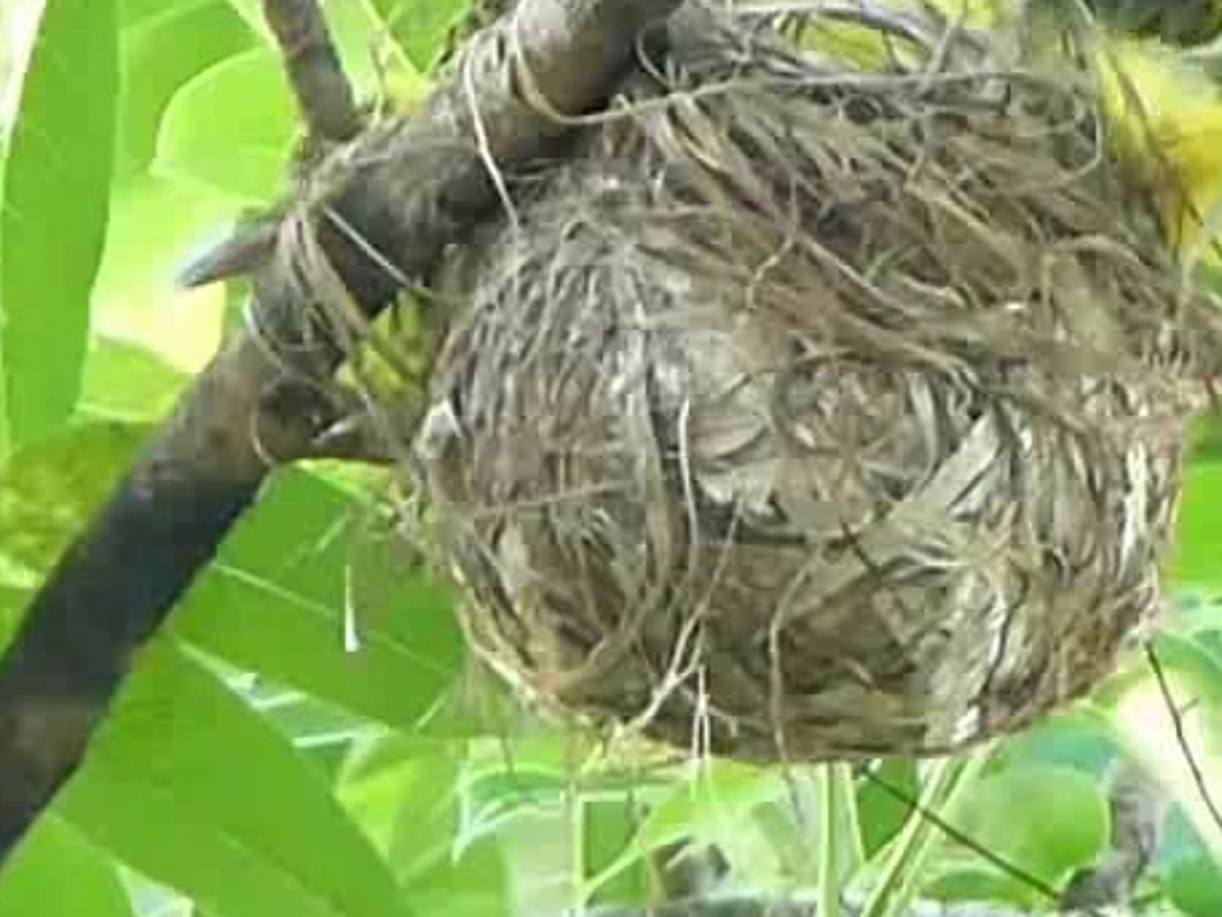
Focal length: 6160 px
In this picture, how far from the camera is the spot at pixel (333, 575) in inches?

25.3 in

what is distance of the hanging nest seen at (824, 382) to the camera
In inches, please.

24.0 in

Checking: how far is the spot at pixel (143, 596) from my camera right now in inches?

24.4 in

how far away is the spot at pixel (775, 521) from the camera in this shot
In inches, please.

23.8 in

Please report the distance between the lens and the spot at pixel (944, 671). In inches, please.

24.1 in

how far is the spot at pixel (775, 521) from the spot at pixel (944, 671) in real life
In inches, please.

1.0 in

